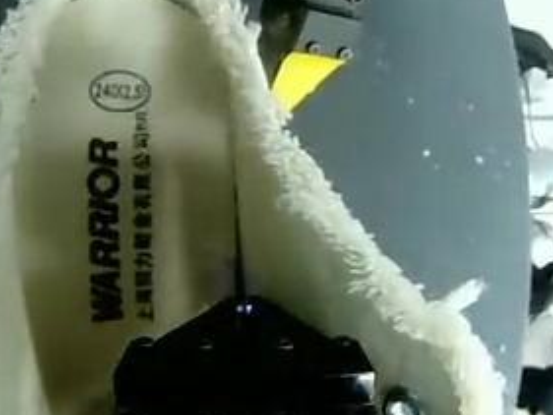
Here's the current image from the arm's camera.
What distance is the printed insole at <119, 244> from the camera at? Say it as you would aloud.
Four inches
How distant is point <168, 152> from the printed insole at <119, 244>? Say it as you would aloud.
One inch
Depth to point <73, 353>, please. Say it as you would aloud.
Four inches
